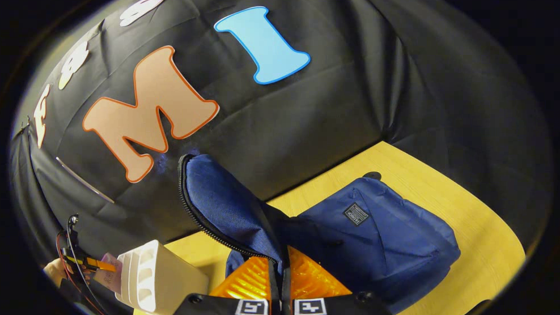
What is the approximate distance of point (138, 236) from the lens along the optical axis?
0.501 metres

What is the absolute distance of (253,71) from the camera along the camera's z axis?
0.391 metres

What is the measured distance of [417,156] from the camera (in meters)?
0.555

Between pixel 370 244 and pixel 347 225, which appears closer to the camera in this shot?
pixel 370 244

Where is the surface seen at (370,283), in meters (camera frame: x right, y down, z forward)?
(0.131, 0.200, 0.173)

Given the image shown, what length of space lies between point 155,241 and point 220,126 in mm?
361

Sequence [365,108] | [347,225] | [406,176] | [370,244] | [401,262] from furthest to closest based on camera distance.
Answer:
[365,108]
[406,176]
[347,225]
[370,244]
[401,262]

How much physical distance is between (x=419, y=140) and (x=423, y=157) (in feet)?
0.291

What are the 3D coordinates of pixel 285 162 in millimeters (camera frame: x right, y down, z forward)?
(17, 15, 509)

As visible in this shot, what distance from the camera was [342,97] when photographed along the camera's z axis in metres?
0.453

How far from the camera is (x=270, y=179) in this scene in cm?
52.3

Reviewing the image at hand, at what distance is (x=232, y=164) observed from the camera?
48.3 cm

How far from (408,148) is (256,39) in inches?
24.73

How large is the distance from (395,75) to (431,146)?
0.352 meters

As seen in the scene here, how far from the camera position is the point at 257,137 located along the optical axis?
465 millimetres

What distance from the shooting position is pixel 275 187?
537 mm

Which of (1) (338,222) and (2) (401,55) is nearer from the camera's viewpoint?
(1) (338,222)

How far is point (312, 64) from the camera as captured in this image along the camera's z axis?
0.404 metres

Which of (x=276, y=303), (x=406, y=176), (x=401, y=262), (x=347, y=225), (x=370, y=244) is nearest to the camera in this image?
(x=276, y=303)

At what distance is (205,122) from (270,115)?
165mm

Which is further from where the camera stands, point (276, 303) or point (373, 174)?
point (373, 174)

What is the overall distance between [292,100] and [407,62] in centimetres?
40.4

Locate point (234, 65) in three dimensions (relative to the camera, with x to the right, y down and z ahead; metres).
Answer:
(-0.108, -0.253, 0.376)
